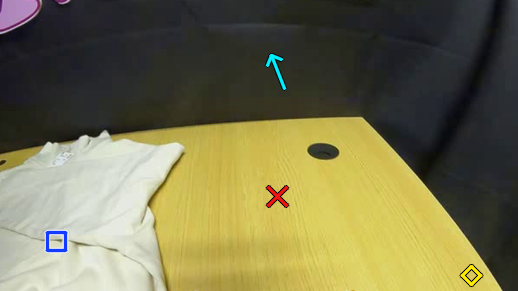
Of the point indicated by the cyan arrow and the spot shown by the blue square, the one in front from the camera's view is the spot shown by the blue square.
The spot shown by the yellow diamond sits 21.1 cm from the camera.
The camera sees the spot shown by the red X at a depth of 36.3 cm.
